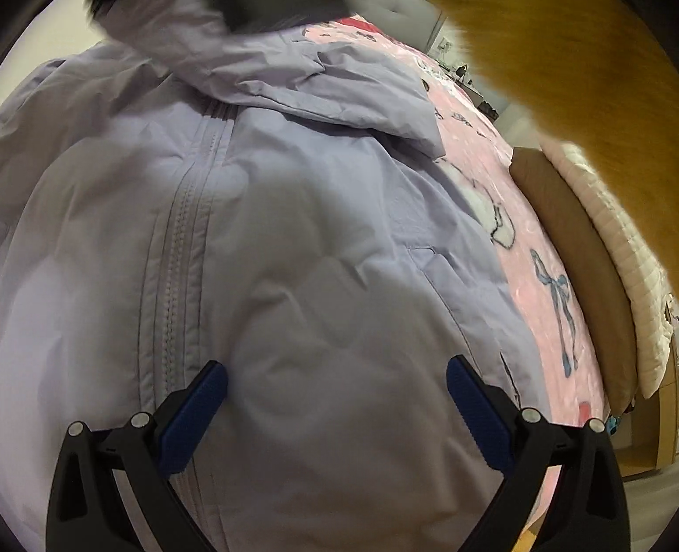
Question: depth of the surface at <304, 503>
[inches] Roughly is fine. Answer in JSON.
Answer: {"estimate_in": 3}

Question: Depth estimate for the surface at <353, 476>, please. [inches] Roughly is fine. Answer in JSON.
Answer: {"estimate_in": 3}

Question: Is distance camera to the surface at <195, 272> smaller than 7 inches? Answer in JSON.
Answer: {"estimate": true}

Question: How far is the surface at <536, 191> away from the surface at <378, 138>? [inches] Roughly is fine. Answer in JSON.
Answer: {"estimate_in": 15}

